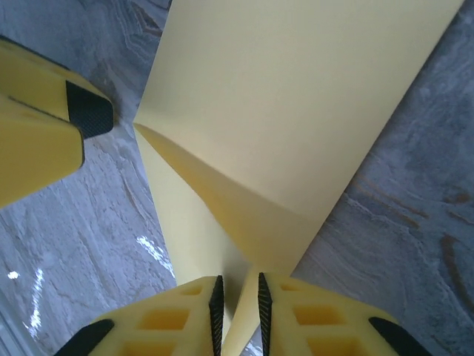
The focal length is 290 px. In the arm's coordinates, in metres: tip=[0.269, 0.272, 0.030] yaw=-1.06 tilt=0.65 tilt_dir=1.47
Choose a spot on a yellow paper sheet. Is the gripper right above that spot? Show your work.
Yellow paper sheet: pixel (270, 96)
Spot straight below the gripper: (261, 272)
Offset right in the image ≈ 0.005 m
Offset up in the image ≈ 0.062 m
Image right, in the arm's axes = (cos(yaw), sin(yaw)) = (cos(-1.06), sin(-1.06)) = (0.489, -0.872)
Image up, in the arm's axes = (-sin(yaw), cos(yaw)) = (0.872, 0.489)
Move = offset right × image right + offset up × image up = 0.005 × (0.489, -0.872) + 0.062 × (0.872, 0.489) = (0.057, 0.026) m
New position = tip + move = (0.269, 0.272) + (0.057, 0.026) = (0.326, 0.298) m
Length of the move = √(0.057² + 0.026²) = 0.063 m
Lined up (within 0.02 m)? 0.063 ≥ 0.02, so no
